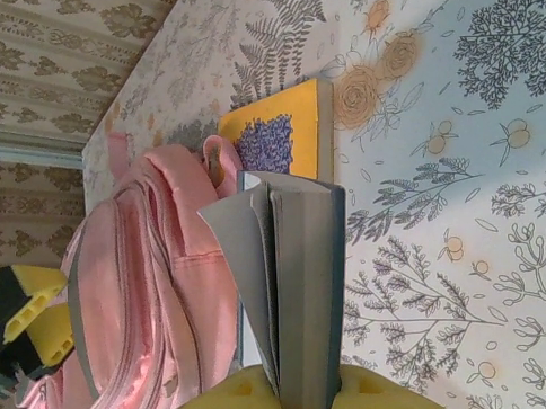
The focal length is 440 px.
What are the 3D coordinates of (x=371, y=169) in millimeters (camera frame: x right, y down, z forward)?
(67, -24, 297)

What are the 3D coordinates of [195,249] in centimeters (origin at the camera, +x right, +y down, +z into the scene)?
(-6.3, 3.7, 36.1)

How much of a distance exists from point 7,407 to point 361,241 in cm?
67.6

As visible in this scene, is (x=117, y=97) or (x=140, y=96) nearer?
(x=140, y=96)

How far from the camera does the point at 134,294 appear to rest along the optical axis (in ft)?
1.22

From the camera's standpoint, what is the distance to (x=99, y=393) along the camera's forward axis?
35.7cm

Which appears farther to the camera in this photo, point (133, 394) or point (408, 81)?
point (133, 394)

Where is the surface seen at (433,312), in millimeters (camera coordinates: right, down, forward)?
(95, 64, 252)

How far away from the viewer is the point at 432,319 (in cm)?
25.2

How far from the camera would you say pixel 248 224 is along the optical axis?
84 mm

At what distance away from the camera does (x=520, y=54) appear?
0.22 meters

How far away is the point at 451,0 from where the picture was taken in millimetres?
258

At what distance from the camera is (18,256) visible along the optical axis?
77.6cm

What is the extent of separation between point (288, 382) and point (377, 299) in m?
0.22

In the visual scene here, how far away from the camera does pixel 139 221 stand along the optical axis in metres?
0.39

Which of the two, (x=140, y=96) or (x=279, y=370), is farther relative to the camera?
(x=140, y=96)

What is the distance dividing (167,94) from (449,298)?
1.430 feet

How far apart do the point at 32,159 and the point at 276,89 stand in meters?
0.64

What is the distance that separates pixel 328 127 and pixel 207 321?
182mm

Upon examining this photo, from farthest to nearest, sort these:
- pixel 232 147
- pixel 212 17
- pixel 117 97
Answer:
1. pixel 117 97
2. pixel 212 17
3. pixel 232 147

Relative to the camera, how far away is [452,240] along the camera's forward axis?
9.69 inches

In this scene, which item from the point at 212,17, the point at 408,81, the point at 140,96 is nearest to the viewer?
the point at 408,81

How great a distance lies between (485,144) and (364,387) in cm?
19.7
